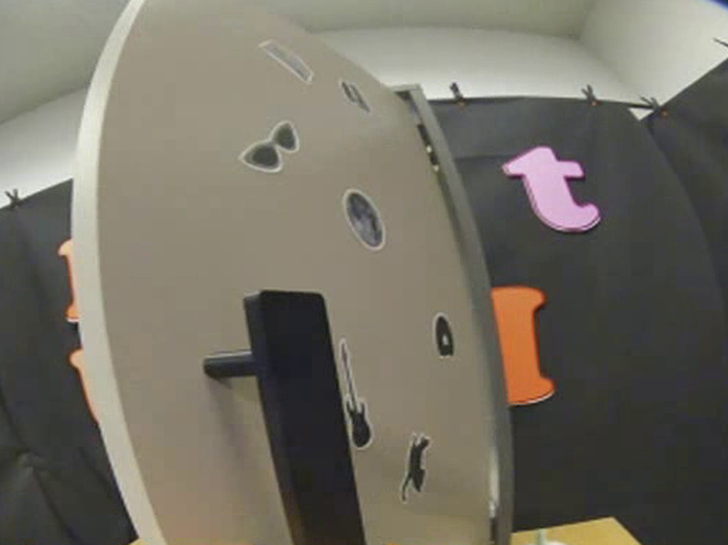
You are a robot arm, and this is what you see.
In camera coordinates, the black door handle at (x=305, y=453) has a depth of 4.5 inches.
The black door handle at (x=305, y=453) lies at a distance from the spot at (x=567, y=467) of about 30.8 inches.
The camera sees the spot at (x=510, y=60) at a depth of 51.3 inches.
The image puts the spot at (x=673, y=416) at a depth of 27.7 inches.
